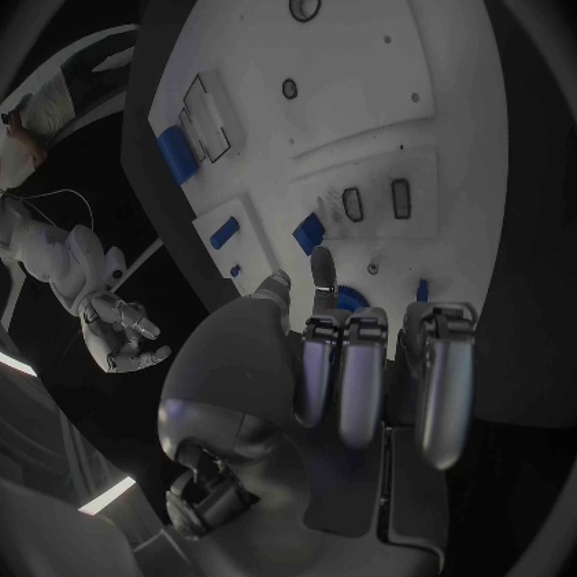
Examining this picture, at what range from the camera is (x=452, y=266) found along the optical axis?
11.8 centimetres

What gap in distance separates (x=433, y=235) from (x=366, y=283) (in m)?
0.09

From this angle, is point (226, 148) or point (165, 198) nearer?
point (226, 148)

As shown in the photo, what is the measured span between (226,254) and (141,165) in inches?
13.02

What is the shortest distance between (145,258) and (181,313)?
0.55 m

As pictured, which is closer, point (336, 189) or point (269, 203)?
point (336, 189)

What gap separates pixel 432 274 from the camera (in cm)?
13.5

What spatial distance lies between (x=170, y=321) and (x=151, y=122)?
1600 mm

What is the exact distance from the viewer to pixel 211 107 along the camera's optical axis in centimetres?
13.5

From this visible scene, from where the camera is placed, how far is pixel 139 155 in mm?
318

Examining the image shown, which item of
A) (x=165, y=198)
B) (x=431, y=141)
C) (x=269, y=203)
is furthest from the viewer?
(x=165, y=198)

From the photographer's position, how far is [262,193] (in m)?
0.20

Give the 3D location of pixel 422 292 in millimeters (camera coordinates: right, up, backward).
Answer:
(115, -2, -136)

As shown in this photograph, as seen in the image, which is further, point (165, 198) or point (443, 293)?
point (165, 198)

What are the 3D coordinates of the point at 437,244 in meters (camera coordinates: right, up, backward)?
(0.118, 0.028, -0.118)

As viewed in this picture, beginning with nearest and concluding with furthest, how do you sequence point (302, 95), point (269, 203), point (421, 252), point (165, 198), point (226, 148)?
point (302, 95), point (421, 252), point (226, 148), point (269, 203), point (165, 198)

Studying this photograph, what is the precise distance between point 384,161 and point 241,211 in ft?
0.53

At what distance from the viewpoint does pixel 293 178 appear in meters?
0.16

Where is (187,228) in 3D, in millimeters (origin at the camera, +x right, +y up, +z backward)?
(-233, 112, -384)

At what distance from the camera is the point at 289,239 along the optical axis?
216 millimetres

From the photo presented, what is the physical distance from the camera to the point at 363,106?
90mm

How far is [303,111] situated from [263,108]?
0.04 m

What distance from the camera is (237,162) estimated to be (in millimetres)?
186
